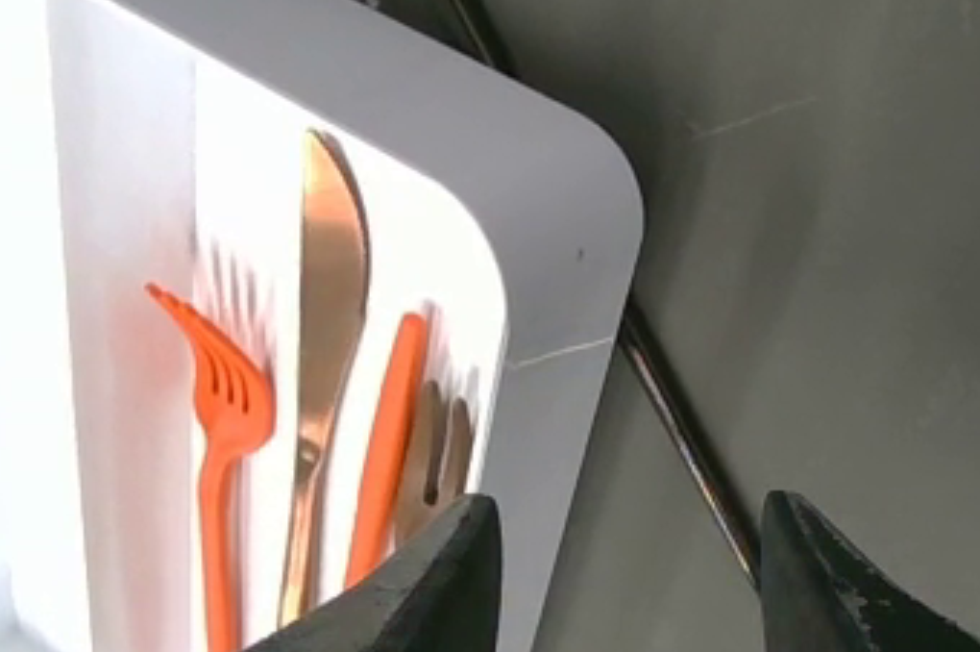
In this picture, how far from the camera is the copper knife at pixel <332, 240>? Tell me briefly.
Roughly 20.7 cm from the viewpoint.
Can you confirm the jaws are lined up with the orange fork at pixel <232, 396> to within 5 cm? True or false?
False.
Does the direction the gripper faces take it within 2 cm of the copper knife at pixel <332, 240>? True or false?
False.
